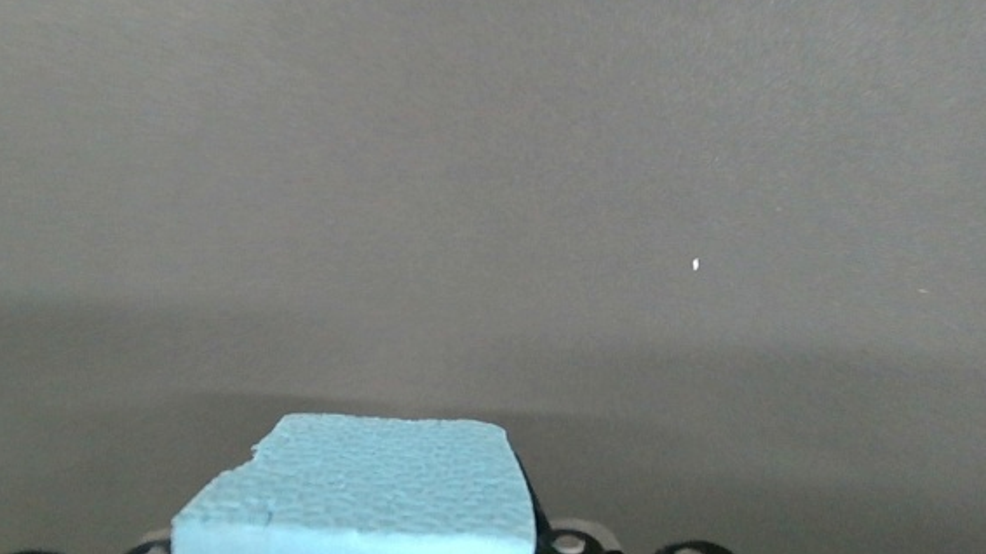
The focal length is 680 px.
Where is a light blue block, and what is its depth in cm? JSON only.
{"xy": [387, 532], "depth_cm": 10.1}
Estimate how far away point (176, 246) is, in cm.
22.2
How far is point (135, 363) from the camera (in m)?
0.23
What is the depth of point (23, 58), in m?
0.22
